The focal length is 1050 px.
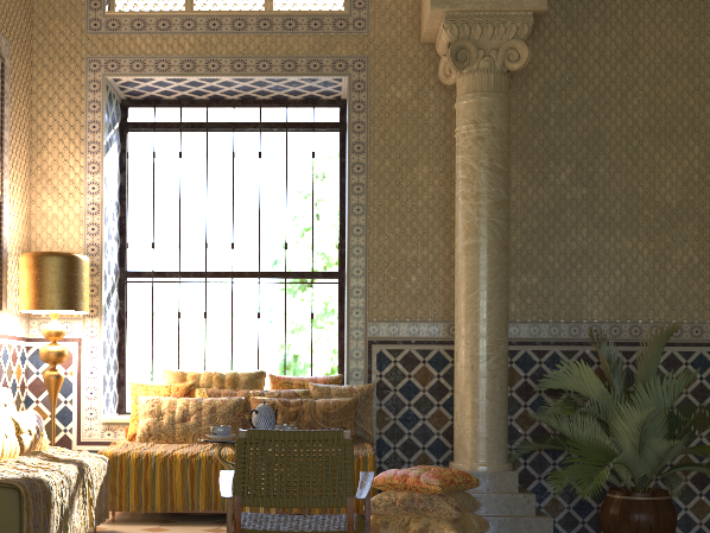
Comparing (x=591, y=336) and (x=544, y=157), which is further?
(x=544, y=157)

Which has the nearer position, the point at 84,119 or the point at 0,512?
the point at 0,512

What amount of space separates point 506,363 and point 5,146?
5.82 m

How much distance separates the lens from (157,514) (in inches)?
438

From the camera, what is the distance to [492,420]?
36.2 ft

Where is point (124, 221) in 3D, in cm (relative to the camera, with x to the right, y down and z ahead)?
(-288, -56, 1307)

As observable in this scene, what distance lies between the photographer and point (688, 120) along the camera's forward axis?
12.4 metres

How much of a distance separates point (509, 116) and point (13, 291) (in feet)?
19.4

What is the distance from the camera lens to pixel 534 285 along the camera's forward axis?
12147 mm

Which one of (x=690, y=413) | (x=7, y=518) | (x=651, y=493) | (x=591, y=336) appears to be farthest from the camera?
(x=690, y=413)

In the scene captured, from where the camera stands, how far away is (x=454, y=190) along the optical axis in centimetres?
1225

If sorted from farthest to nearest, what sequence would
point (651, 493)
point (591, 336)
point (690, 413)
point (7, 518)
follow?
point (690, 413) > point (591, 336) > point (651, 493) > point (7, 518)

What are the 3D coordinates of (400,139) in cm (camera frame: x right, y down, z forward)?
(52, -144, 1228)

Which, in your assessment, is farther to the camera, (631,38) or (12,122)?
(631,38)

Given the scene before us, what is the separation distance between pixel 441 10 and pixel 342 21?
4.93ft

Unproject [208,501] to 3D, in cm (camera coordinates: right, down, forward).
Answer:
(-149, 239, 1046)

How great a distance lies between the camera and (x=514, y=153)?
12.3 metres

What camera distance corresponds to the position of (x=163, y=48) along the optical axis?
1234 cm

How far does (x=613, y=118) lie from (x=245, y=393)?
17.2ft

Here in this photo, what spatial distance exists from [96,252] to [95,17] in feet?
8.93

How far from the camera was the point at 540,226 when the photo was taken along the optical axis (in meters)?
12.2

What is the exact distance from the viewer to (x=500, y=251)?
37.0 ft

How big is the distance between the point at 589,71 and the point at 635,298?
264cm
